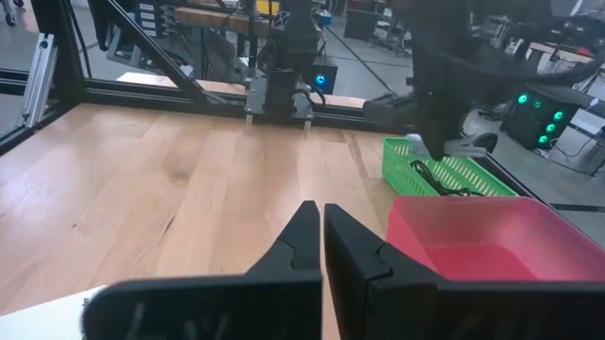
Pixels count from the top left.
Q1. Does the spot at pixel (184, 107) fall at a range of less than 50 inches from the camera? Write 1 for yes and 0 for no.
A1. 1

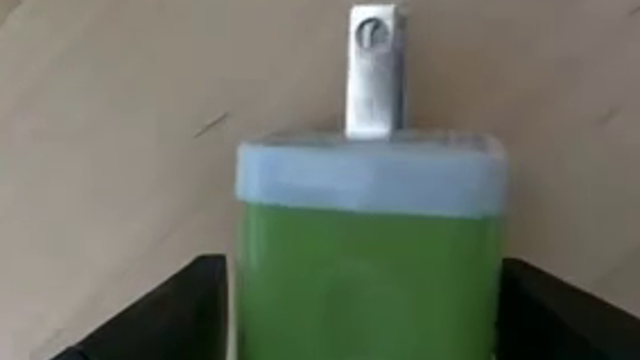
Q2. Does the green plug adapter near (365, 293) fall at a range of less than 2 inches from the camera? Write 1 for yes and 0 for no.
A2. 0

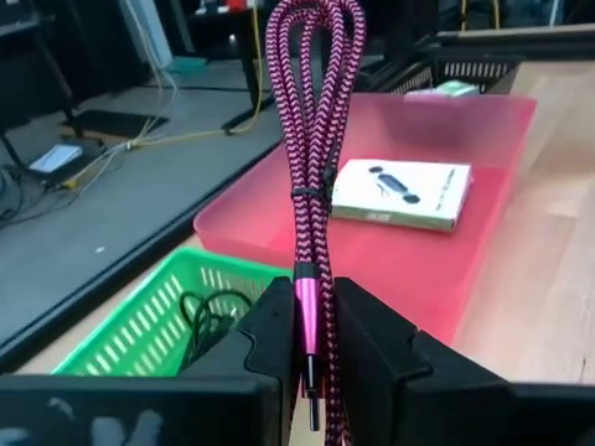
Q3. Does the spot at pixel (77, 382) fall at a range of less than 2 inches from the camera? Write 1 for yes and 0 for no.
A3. 1

